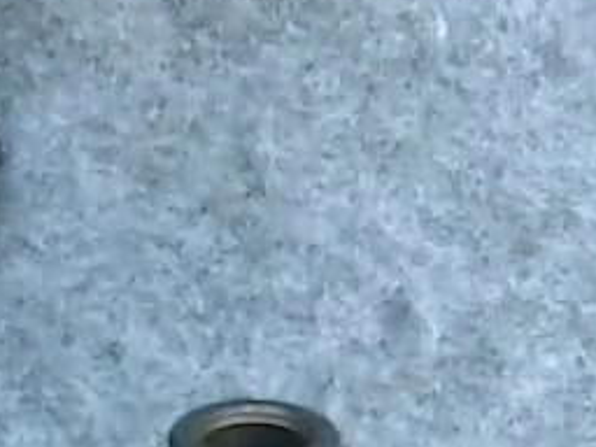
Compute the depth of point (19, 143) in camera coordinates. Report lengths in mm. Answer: ~154 millimeters
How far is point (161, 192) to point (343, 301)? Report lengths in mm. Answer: ~30 millimeters
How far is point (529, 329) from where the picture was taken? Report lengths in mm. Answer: ~147 millimeters
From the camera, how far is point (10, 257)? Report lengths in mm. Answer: ~151 millimeters
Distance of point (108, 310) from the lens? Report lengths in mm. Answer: ~150 millimeters
